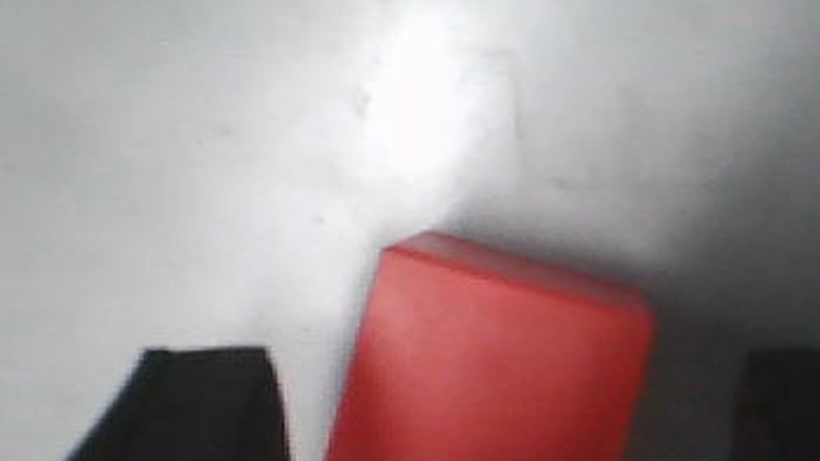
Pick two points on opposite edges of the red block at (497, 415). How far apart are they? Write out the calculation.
Physical size ≈ 3.6 cm
Edges: (348, 374), (620, 449)
Size in pixels = √((620 - 348)² + (449 - 374)²) = 282 px
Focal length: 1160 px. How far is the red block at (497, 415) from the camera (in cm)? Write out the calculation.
Depth = focal length × physical size / size in pixels = 1160 × 3.6 / 282 = 14.8 cm
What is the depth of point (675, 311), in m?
0.184
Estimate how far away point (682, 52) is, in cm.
18.6
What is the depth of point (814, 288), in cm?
18.2
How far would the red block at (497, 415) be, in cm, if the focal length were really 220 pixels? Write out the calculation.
Depth = focal length × physical size / size in pixels = 220 × 3.6 / 282 = 2.8 cm
